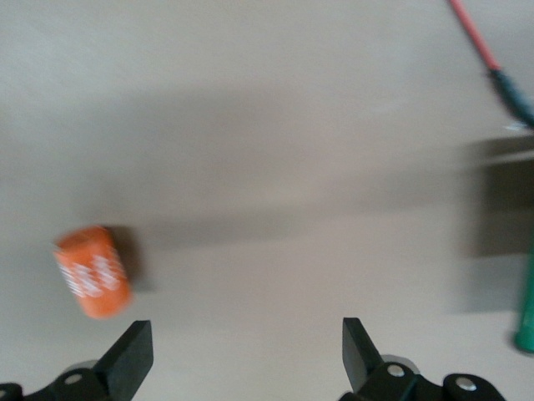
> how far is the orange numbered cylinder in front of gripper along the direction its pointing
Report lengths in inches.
5.0
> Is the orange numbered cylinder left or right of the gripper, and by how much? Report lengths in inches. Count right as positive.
-6.1
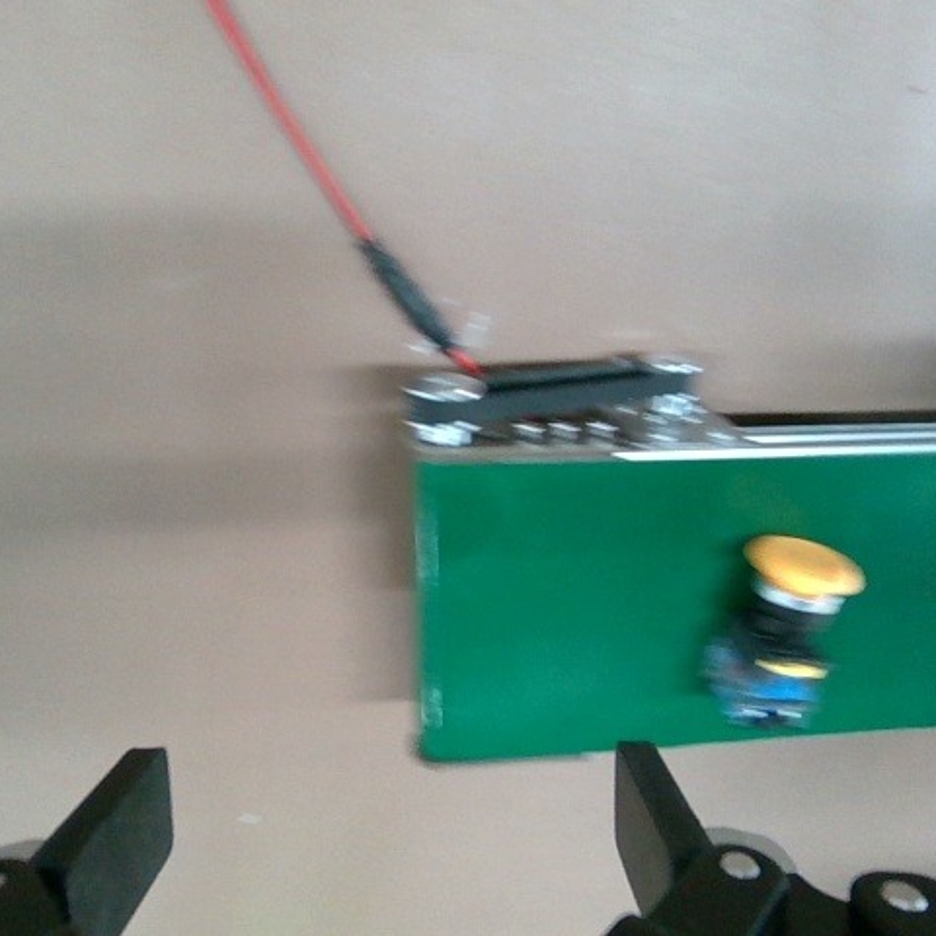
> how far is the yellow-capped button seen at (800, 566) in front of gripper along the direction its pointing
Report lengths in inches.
5.6
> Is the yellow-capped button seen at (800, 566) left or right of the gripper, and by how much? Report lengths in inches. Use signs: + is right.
+6.1
